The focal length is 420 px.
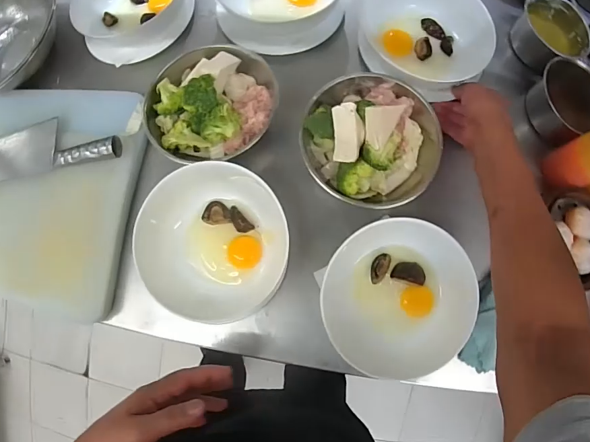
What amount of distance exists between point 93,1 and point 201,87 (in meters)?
0.295

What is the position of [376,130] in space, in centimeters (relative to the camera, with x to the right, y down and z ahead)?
(9.3, -10.4, 45.8)

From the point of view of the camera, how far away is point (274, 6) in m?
0.576

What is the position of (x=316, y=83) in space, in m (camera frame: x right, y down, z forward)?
(0.032, -0.200, 0.576)

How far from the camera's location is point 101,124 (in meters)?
0.540

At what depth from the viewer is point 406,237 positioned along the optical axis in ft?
1.686

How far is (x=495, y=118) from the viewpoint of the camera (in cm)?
41.4

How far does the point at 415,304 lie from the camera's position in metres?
0.508

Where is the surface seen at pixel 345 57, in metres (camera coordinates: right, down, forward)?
(0.075, -0.242, 0.574)

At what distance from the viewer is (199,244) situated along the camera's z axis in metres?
0.526

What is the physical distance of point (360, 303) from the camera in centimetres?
49.9

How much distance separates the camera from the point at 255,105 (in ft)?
1.683

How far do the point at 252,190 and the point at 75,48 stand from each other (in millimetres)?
399

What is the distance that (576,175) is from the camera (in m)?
0.447
